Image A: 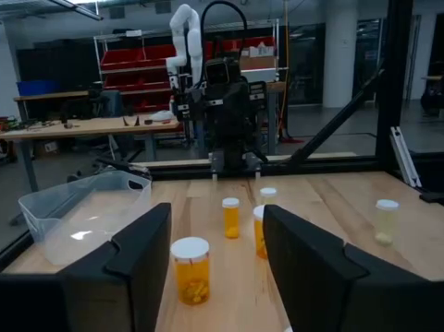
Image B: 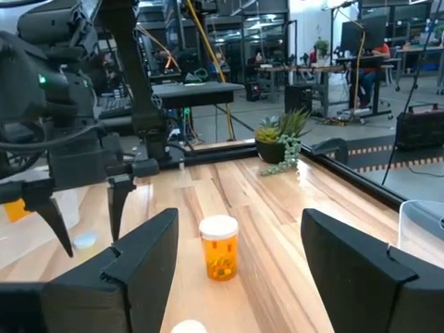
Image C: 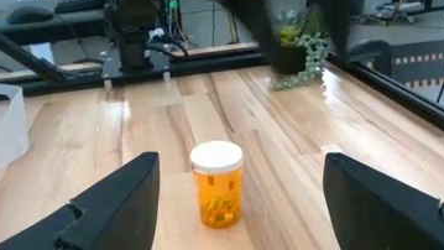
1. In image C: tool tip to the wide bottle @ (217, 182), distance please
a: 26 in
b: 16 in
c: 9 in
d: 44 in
c
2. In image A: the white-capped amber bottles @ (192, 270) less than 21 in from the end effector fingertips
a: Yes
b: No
a
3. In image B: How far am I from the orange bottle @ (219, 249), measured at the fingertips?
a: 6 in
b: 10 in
b
